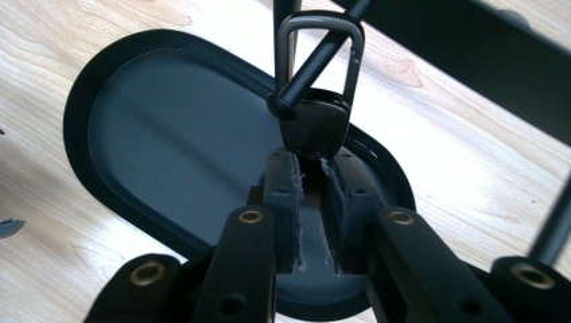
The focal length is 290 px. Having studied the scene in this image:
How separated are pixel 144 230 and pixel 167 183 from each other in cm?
4.4

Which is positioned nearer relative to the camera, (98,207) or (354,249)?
(354,249)

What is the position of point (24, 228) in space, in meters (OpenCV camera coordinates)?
(-0.220, 0.057, 0.246)

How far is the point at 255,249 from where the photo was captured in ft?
0.203

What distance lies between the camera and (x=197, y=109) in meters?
0.257

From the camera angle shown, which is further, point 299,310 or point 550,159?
point 550,159

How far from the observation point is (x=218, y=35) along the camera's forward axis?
267mm

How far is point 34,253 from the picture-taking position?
0.800 feet

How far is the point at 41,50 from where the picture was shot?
0.855 feet

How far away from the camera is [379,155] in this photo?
9.71 inches

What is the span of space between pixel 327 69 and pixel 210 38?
11.1 centimetres

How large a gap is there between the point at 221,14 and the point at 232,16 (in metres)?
0.010

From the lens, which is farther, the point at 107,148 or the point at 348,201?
the point at 107,148

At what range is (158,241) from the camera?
0.809 feet

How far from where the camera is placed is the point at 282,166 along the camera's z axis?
3.73 inches

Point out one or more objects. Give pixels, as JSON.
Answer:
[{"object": "clip", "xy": [317, 101]}]

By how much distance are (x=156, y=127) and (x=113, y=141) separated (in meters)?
0.039

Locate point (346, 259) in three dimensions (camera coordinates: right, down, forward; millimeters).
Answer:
(17, 27, 81)
